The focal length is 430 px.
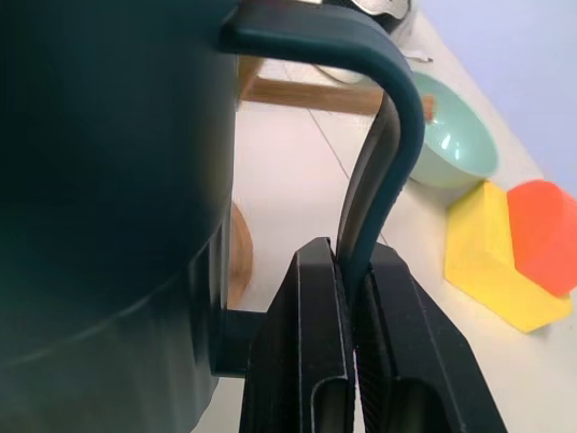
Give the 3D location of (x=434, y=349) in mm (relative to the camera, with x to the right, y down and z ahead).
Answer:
(22, 20, 62)

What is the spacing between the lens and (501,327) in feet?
1.174

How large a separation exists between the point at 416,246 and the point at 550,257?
0.105 metres

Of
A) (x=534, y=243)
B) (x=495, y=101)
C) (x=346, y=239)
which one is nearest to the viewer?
(x=346, y=239)

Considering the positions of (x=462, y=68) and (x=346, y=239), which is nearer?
(x=346, y=239)

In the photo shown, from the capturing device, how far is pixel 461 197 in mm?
405

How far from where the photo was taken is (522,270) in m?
0.334

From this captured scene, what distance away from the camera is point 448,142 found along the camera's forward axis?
44.3 cm

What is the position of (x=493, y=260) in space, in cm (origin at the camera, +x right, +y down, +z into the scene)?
(16.3, 3.5, 33.2)

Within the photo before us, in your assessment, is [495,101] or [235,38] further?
[495,101]

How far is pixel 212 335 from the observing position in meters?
0.091

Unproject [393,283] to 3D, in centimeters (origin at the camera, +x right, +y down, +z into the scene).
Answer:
(1.8, 1.1, 7.2)

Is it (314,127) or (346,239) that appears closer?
(346,239)

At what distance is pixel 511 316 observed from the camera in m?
0.355

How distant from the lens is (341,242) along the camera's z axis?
79 mm

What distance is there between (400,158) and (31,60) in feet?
0.164

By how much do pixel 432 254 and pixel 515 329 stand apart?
9.8 cm

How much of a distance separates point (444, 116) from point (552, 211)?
0.155 meters

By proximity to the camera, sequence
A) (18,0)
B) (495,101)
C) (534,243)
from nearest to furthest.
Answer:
(18,0) → (534,243) → (495,101)

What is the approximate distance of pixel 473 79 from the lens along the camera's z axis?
65.9cm

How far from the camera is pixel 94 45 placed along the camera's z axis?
0.055 meters

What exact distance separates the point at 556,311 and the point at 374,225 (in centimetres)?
34.9

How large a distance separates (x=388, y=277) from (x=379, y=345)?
0.014m
